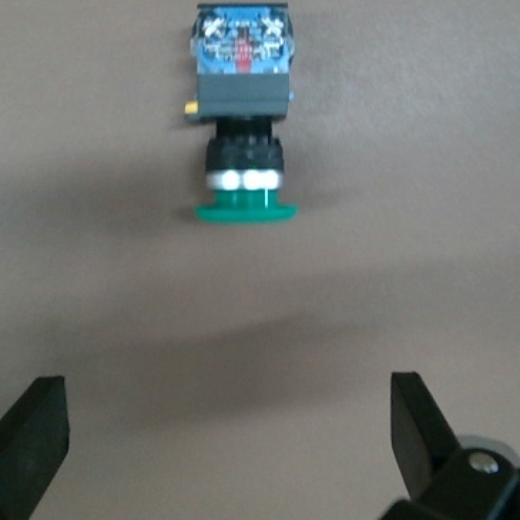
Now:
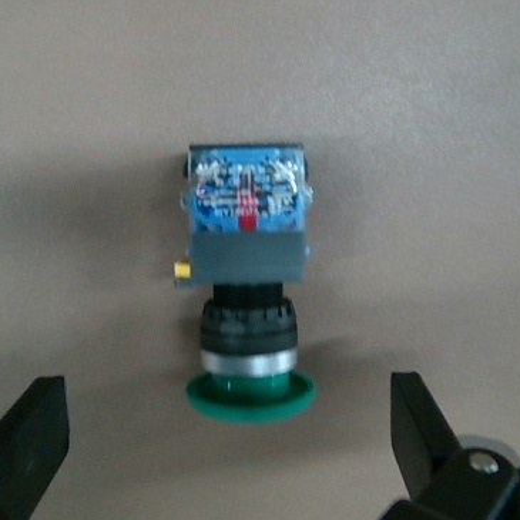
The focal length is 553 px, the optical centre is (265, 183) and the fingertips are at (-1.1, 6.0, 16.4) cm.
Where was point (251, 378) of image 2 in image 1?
[247, 190]
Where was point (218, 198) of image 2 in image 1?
[220, 47]
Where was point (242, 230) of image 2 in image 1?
[239, 72]
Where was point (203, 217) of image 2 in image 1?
[207, 62]
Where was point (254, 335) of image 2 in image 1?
[248, 156]
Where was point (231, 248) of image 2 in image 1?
[230, 85]
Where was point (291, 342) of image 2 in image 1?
[278, 165]
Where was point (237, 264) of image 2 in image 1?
[234, 98]
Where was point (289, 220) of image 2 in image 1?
[277, 64]
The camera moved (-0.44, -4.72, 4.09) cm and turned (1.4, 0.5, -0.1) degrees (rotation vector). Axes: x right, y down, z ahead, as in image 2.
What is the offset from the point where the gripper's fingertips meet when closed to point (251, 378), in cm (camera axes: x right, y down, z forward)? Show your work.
Match in image 1: (247, 190)
Lens distortion: small
Corrected for the turn = (247, 190) rotated by (-1.4, -0.5, 0.1) degrees = (242, 203)
Shift in y = 203 - 378 = -175 px
Pixels from centre = 203 - 183 = 20 px
Depth = (focal length × move down - pixels from centre × move ahead) / shift = (553 × (-4.72) - 20 × 4.09) / (-175) = (-2610.16 - 81.8) / (-175) = -2691.96 / (-175) = 15.4 cm
Right of the camera = (x - centre x) × depth / focal length = (251 - 265) × 15.4 / 553 = -0.4 cm
Down from the camera = (y - centre y) × depth / focal length = (378 - 183) × 15.4 / 553 = 5.4 cm
From the fingertips = (right, down, depth) - fingertips = (-0.4, 5.4, 15.4) - (-1.1, 6.0, 16.4) = (0.7, -0.6, -1.0) cm
Between the fingers? yes
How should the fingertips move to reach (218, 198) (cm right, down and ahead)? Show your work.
Match in image 1: (220, 47)
Lens distortion: small
Corrected for the turn = (220, 47) rotated by (-1.4, -0.5, 0.1) degrees = (216, 61)
Shift in y = 61 - 198 = -137 px
Pixels from centre = 61 - 183 = -122 px
Depth = (focal length × move down - pixels from centre × move ahead) / shift = (553 × (-4.72) - (-122) × 4.09) / (-137) = (-2610.16 - (-498.98)) / (-137) = -2111.18 / (-137) = 15.4 cm
Right of the camera = (x - centre x) × depth / focal length = (218 - 265) × 15.4 / 553 = -1.3 cm
Down from the camera = (y - centre y) × depth / focal length = (198 - 183) × 15.4 / 553 = 0.4 cm
From the fingertips = (right, down, depth) - fingertips = (-1.3, 0.4, 15.4) - (-1.1, 6.0, 16.4) = (-0.2, -5.6, -1.0) cm
Between the fingers? no
